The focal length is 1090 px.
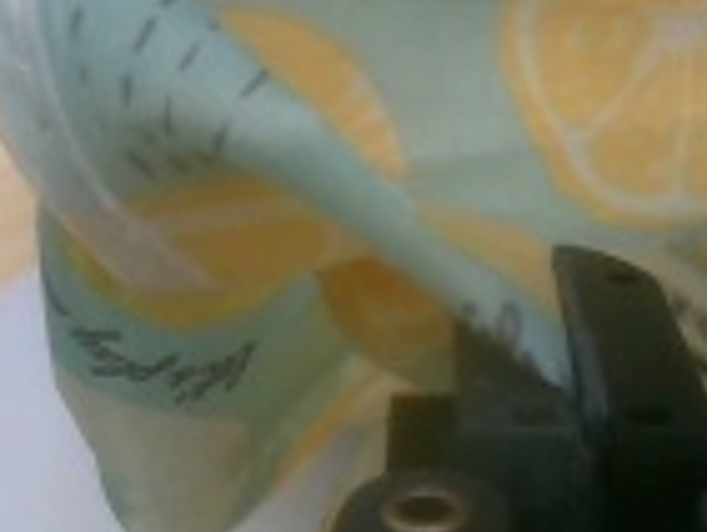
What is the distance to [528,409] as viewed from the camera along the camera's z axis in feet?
0.276

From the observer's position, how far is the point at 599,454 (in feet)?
0.267

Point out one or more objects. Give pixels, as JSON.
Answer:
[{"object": "bag", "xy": [584, 97]}]

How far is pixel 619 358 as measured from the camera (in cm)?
9.1

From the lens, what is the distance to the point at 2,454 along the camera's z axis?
0.386 meters

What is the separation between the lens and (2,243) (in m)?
0.452
